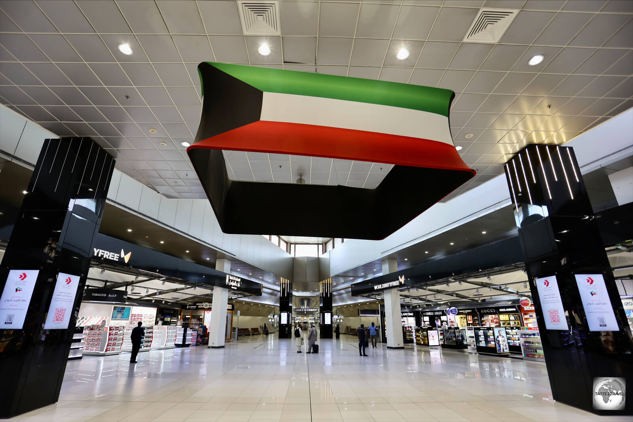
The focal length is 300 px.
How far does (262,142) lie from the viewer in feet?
9.42

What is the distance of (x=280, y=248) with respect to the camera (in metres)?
28.0

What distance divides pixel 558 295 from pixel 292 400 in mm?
5695

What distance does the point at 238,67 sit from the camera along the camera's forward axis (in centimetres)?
344

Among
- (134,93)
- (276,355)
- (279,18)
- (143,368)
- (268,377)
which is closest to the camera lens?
(279,18)

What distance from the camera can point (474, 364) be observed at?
11289mm

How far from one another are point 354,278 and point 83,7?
2525 centimetres

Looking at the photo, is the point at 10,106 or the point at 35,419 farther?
the point at 10,106

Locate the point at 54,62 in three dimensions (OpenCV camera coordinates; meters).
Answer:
(-4.19, -2.37, 4.82)

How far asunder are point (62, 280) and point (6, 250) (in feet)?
3.50

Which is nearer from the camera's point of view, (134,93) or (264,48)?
(264,48)

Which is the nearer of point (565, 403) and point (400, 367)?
point (565, 403)

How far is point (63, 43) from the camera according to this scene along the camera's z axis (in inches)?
176

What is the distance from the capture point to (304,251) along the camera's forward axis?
33844mm

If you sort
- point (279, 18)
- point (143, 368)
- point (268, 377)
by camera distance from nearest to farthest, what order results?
point (279, 18)
point (268, 377)
point (143, 368)

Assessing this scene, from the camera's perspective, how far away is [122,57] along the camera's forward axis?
15.5 feet

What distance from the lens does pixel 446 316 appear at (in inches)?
837

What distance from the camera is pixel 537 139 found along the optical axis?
6.80 metres

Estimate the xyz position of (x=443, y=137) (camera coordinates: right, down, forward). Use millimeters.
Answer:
(1437, -827, 3414)

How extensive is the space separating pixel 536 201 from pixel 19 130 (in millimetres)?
12998

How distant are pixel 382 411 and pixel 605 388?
12.7 feet

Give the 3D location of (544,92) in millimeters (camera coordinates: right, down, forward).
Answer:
(4070, -2107, 5383)

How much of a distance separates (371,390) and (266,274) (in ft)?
65.9
